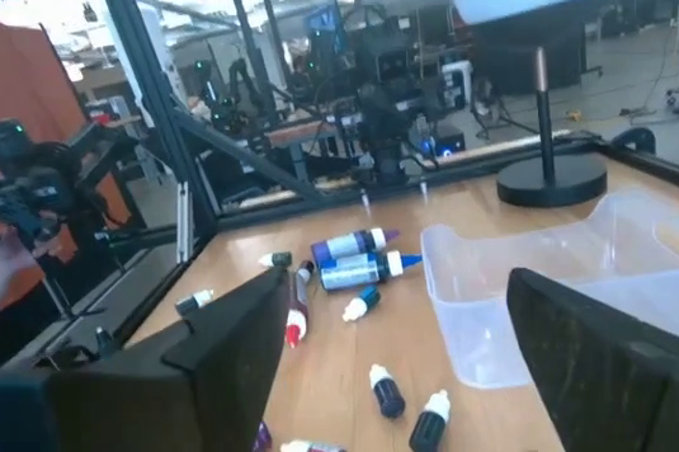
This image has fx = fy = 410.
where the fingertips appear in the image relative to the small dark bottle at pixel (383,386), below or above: Above
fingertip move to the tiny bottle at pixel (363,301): Left 1.3 centimetres, down 16.9 centimetres and forward 27.6 centimetres
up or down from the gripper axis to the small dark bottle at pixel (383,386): Down
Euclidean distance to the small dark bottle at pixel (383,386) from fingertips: 22.3 centimetres
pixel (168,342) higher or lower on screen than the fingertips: Lower
